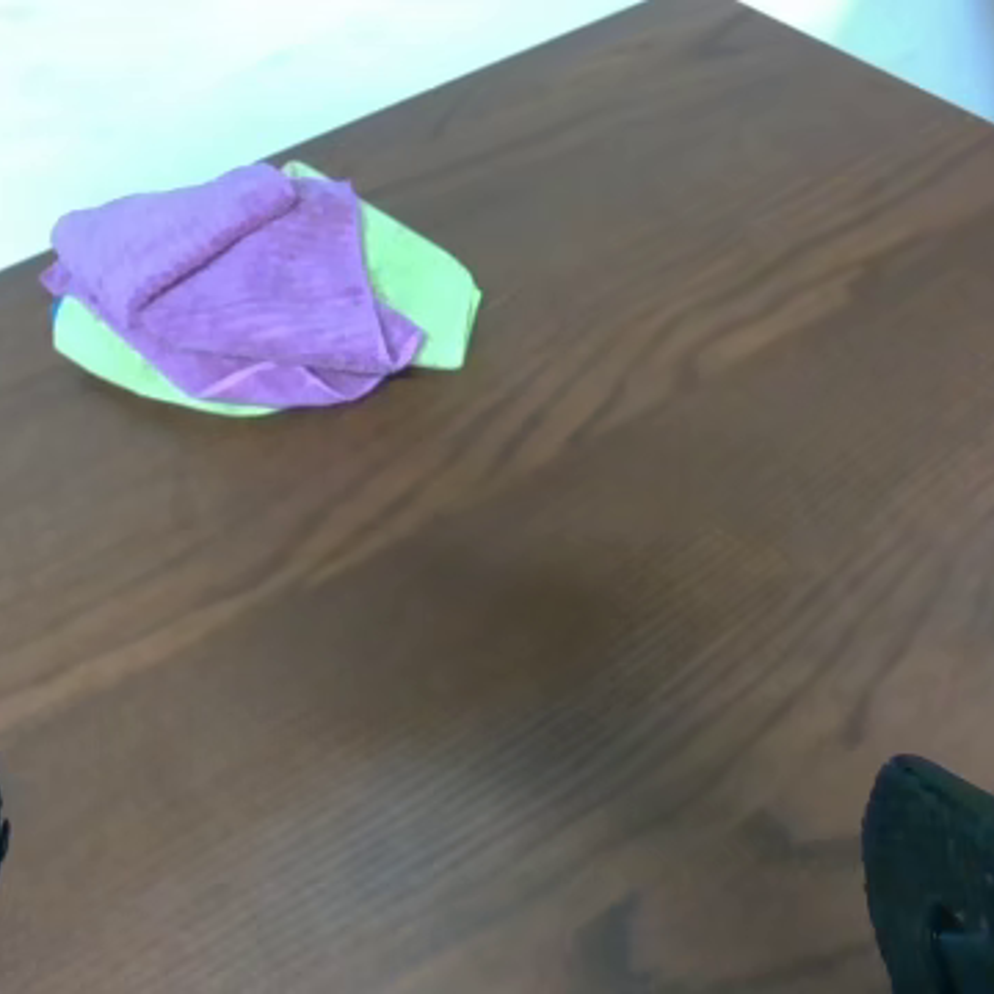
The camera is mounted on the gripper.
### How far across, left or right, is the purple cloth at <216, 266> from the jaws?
Left 0.109 metres

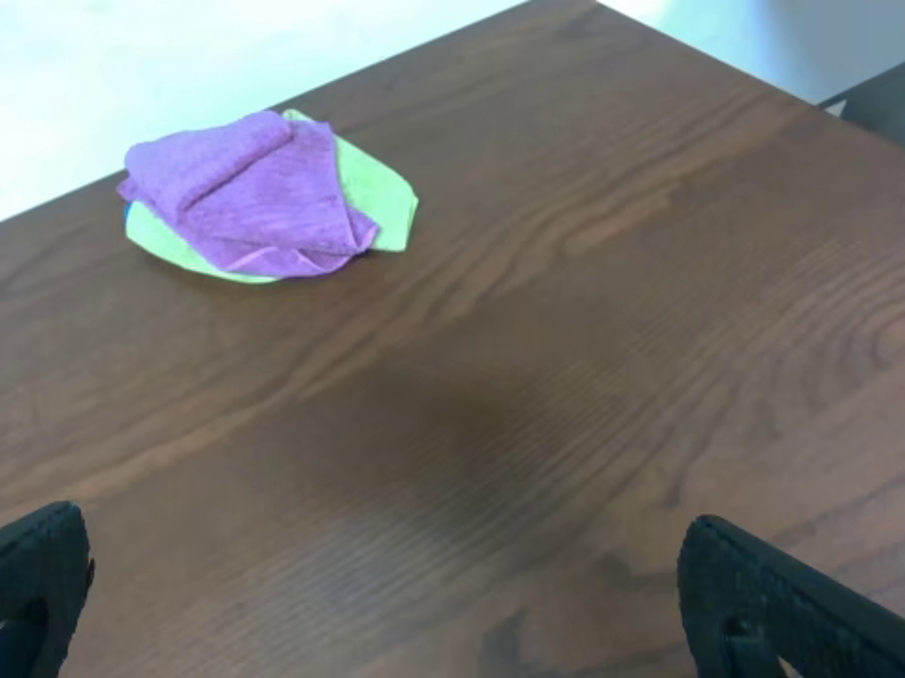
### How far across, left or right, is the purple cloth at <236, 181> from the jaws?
Left 0.108 metres

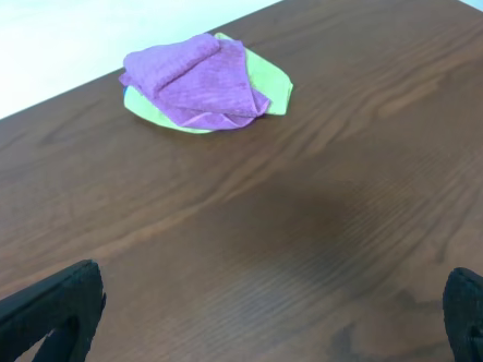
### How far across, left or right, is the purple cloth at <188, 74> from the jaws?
Left 0.108 metres

